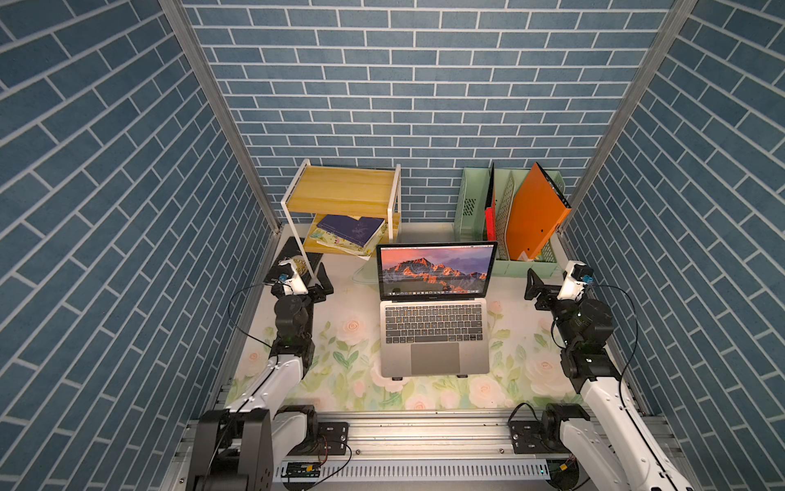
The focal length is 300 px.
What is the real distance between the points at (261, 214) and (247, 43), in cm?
58.7
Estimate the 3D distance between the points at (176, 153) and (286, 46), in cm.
38.8
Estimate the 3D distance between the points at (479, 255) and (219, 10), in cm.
86.3
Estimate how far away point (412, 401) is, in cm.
81.4
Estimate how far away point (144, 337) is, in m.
0.643
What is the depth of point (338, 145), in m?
0.997
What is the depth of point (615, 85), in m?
0.861
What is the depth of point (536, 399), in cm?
82.0
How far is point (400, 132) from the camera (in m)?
0.954
